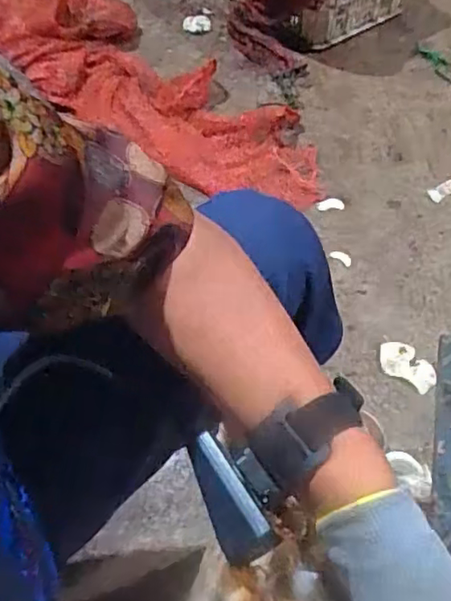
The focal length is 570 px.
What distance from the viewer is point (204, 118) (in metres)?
1.14

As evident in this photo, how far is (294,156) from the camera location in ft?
3.63

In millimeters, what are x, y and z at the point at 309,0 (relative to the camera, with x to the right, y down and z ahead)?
(187, -662, 1244)

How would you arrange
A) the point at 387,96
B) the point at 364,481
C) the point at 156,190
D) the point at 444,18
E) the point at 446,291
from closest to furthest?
the point at 364,481 < the point at 156,190 < the point at 446,291 < the point at 387,96 < the point at 444,18

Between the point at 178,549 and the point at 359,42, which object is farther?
the point at 359,42

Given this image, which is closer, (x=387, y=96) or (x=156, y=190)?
(x=156, y=190)

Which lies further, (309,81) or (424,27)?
(424,27)

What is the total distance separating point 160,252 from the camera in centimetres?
31.6

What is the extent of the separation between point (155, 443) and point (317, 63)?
106.9 centimetres

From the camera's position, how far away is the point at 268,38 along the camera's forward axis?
4.331 ft

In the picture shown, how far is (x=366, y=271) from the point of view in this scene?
3.166 ft

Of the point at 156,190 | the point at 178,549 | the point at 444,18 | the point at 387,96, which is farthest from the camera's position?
the point at 444,18

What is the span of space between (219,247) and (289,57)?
1.08 m

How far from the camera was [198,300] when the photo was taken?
0.32m

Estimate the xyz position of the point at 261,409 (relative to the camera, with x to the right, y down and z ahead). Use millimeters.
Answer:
(19, 56, 296)

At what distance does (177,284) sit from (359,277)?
69.1 cm

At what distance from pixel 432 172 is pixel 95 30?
2.621 feet

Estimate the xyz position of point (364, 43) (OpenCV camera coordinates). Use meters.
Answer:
(0.329, -0.607, 1.321)

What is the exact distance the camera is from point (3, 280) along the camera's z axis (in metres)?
0.28

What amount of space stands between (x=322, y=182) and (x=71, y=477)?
0.77m

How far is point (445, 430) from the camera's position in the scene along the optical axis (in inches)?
20.38

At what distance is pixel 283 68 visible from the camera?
4.103 ft

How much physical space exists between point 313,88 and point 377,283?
0.51 meters
